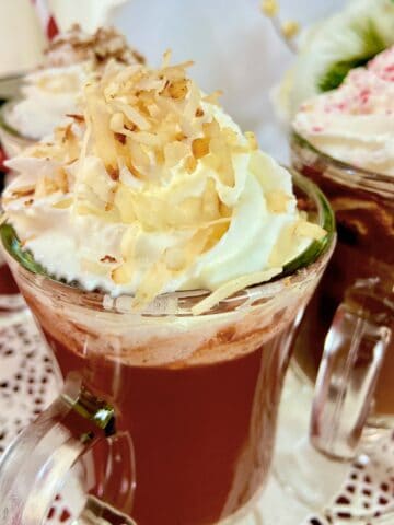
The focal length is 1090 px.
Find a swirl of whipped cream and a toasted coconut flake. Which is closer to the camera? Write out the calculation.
Swirl of whipped cream: at (65, 79), depth ≈ 36.2 cm
Toasted coconut flake: at (234, 289), depth ≈ 23.0 cm
Compare the depths: 23.0 < 36.2
Closer: toasted coconut flake
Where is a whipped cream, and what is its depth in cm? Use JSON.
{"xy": [154, 193], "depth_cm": 23.6}
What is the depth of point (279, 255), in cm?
23.9
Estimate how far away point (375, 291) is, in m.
0.281
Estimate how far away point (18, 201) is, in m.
0.248
